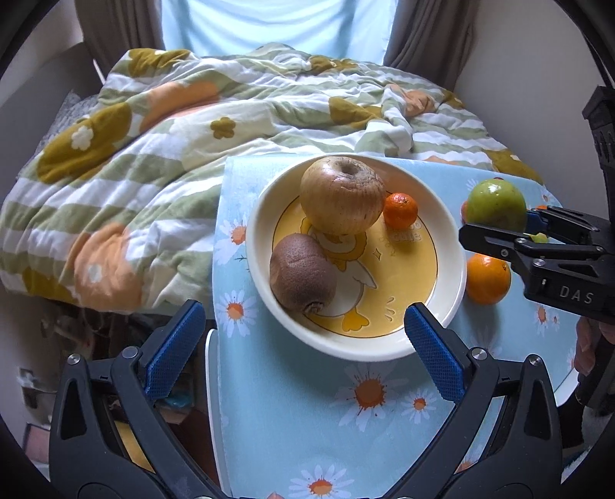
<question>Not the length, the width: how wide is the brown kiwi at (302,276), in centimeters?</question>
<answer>5 centimeters</answer>
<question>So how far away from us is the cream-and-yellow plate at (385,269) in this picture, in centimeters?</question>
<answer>21 centimeters</answer>
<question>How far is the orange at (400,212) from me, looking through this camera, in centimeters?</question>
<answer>21 centimeters</answer>
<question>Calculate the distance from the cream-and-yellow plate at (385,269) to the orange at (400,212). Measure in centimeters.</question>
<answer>6 centimeters</answer>
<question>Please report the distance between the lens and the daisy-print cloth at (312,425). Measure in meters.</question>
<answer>0.14 meters</answer>
